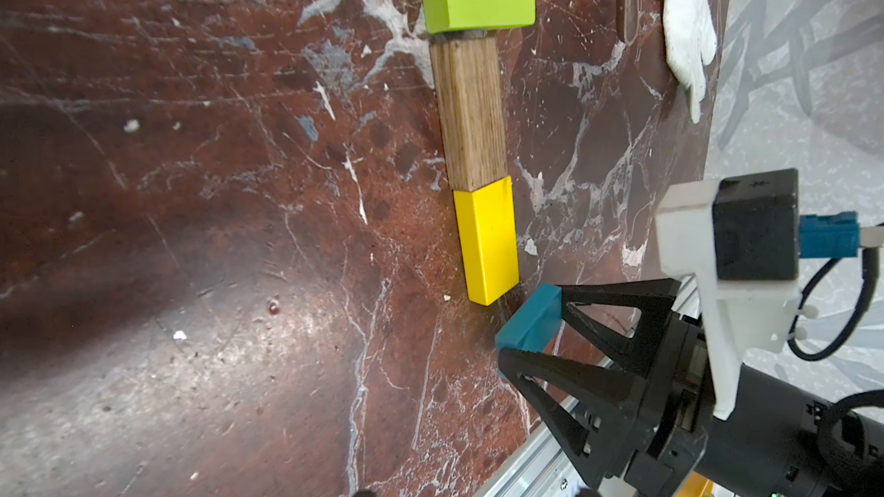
The wood block at (465,60) is how far from the camera, in centimetres?
17.1
I'm curious how long the yellow block at (485,210) is. Give it in centimetres.
5.8
